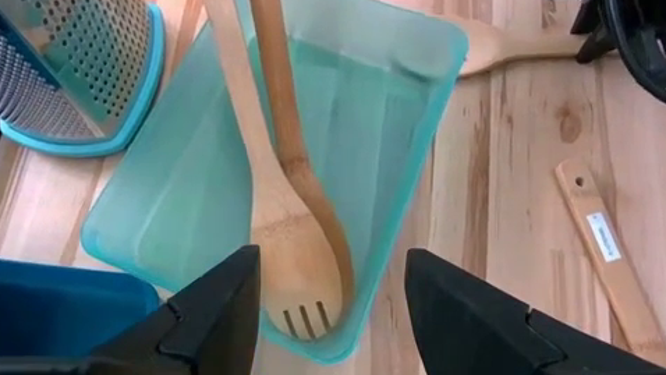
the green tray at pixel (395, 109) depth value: 15.3 in.
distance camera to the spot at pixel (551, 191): 14.6 in.
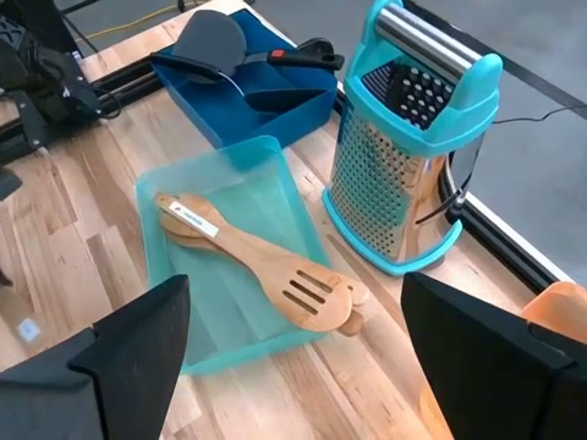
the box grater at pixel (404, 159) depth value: 13.0 in.
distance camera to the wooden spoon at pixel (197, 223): 18.6 in.
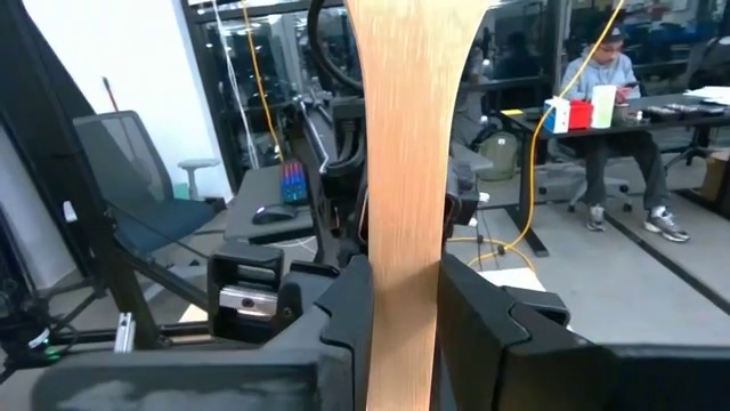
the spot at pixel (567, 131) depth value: 80.7 in.
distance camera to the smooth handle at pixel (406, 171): 3.6 in.
